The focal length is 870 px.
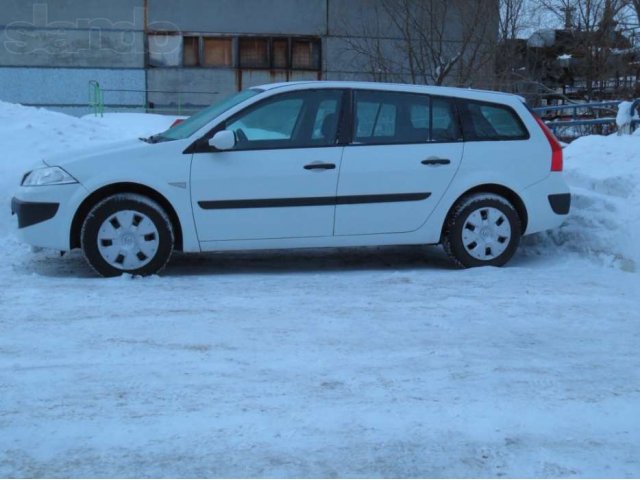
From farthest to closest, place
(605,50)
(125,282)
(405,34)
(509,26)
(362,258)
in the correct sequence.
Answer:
1. (605,50)
2. (509,26)
3. (405,34)
4. (362,258)
5. (125,282)

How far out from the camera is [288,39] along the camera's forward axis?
80.0ft

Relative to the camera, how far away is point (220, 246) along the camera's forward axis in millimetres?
6898

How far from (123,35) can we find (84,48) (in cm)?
113

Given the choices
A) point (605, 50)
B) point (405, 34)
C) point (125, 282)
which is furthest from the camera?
point (605, 50)

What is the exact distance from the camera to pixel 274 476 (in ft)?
11.1

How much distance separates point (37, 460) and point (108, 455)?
0.92ft

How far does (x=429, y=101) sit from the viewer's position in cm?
727

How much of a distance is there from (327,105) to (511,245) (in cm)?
192

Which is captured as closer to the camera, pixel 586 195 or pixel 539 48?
pixel 586 195

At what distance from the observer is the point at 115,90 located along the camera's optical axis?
24172mm

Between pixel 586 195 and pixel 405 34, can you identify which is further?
pixel 405 34

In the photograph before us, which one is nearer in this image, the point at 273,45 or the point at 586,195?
the point at 586,195

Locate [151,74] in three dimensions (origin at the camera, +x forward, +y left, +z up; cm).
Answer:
(2433, 469, 461)

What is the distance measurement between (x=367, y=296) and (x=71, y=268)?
8.66 feet

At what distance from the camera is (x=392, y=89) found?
23.6 ft

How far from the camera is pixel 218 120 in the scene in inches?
270

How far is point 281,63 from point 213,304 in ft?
63.7

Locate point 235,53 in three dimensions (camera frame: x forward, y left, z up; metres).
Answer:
(24.39, 2.36, 5.21)

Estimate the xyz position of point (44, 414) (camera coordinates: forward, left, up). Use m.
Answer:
(3.97, 1.25, -0.79)

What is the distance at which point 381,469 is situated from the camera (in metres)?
3.47

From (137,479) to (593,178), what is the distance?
6.50m

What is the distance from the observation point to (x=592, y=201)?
8016mm
